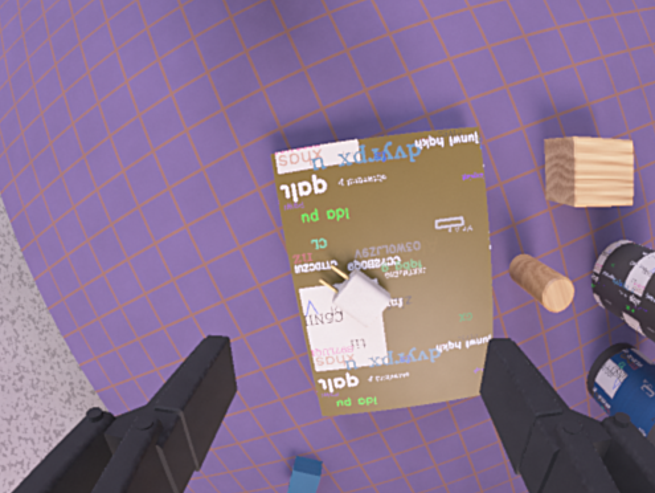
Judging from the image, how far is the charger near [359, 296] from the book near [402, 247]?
1.8 in.
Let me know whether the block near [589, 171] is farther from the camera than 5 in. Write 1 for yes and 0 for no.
1
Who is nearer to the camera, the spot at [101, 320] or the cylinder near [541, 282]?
The cylinder near [541, 282].
